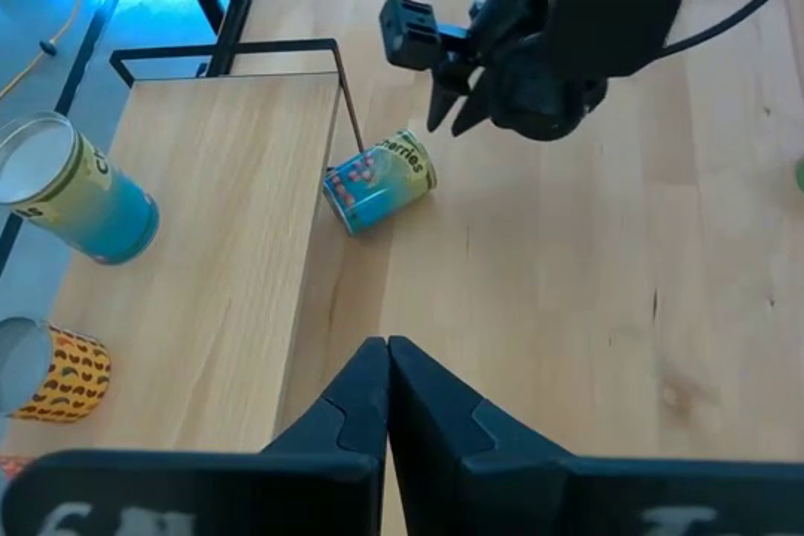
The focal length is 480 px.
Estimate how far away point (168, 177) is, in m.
0.394
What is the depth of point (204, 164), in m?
0.391
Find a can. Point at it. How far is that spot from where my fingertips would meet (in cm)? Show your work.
Where the fingertips would meet: at (382, 357), depth: about 11.0 cm
Can: at (46, 176), depth: about 28.9 cm
Ahead = object depth - fingertip depth = 28.9 - 11.0 = 17.9 cm
Right of the fingertips: about -18.6 cm
Down from the fingertips: about -7.7 cm
Distance = sqrt(ahead^2 + right^2 + down^2) = sqrt(17.9^2 + (-18.6)^2 + (-7.7)^2) = 26.9 cm
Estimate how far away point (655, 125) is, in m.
0.484
